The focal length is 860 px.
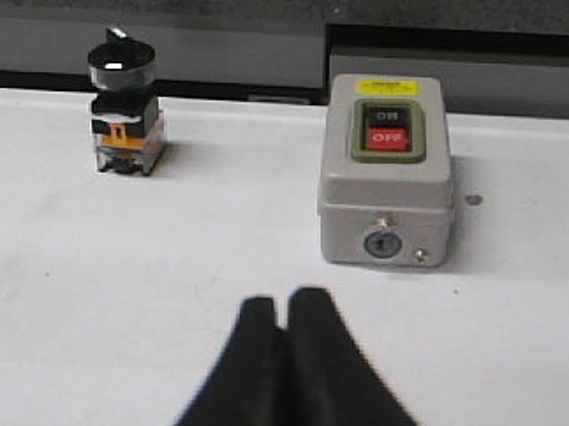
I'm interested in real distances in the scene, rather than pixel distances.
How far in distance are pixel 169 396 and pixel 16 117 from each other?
0.808 ft

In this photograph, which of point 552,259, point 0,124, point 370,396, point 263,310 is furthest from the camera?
point 0,124

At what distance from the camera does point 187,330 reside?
1.173ft

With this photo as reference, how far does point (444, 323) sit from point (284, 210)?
104 millimetres

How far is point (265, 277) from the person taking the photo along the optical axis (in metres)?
0.383

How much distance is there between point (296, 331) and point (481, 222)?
327 mm

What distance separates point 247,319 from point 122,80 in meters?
0.330

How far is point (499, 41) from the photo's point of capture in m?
0.479

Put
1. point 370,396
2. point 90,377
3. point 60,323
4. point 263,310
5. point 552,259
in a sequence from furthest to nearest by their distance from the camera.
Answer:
point 552,259 > point 60,323 > point 90,377 > point 263,310 > point 370,396

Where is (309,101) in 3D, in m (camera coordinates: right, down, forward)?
(0.015, -0.068, 0.518)

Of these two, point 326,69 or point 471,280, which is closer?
point 471,280

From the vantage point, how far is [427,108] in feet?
1.335

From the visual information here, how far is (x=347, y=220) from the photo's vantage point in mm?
373

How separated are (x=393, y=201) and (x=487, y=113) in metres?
0.165

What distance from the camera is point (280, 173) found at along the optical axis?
45.3cm

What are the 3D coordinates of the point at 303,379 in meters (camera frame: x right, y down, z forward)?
(0.002, 0.017, 0.092)

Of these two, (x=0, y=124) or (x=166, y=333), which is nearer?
(x=166, y=333)

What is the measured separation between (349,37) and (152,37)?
11.7 centimetres

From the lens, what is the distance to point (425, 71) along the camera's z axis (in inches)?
19.33

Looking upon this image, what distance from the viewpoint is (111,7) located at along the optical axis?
485 mm

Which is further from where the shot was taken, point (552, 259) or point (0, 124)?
point (0, 124)

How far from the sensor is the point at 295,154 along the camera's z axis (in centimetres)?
46.9

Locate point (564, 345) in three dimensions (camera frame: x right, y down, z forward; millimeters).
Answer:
(110, 52, 347)
